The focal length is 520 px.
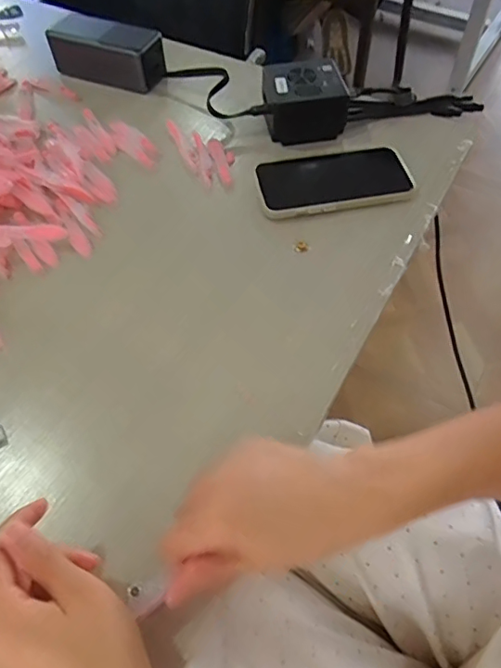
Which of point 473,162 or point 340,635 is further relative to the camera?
point 473,162

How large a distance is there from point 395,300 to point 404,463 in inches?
38.07

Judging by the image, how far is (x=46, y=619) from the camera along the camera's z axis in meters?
0.251

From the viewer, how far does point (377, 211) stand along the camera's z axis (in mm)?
470

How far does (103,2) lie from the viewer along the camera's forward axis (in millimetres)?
1494

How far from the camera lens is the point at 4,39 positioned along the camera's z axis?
0.664 metres

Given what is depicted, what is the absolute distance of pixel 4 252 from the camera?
0.452 meters

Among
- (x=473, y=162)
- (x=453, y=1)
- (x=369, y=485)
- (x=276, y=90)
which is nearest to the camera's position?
(x=369, y=485)

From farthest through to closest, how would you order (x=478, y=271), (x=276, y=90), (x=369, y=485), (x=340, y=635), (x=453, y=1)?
(x=453, y=1) > (x=478, y=271) > (x=276, y=90) > (x=340, y=635) > (x=369, y=485)

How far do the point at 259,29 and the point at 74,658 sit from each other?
1.644 meters

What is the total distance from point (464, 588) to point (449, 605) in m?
0.019

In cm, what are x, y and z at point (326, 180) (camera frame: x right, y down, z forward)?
(7.1, -14.4, 48.8)

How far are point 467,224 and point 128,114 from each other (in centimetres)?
115.3

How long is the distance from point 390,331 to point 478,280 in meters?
0.297

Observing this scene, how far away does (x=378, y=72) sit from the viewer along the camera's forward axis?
1.700 metres

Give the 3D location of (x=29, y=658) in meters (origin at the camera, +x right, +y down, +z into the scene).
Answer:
(-0.104, 0.152, 0.244)

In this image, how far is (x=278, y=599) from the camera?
0.357 meters

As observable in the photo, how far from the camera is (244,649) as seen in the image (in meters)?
0.341

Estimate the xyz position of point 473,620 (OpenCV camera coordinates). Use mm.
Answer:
(179, 230, 419)

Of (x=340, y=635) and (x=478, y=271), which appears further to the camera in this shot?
(x=478, y=271)

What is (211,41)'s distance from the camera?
1.557 metres

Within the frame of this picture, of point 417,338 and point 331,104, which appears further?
point 417,338

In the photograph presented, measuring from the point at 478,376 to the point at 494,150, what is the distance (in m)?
0.864
